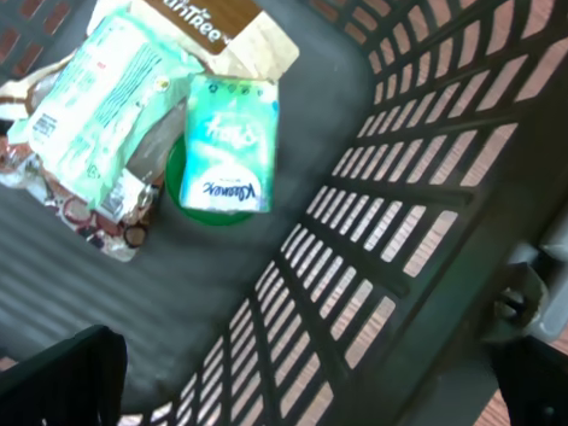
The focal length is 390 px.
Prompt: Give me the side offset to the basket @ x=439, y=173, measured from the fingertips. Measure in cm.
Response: right 5.6

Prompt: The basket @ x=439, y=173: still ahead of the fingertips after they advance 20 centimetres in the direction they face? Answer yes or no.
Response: no

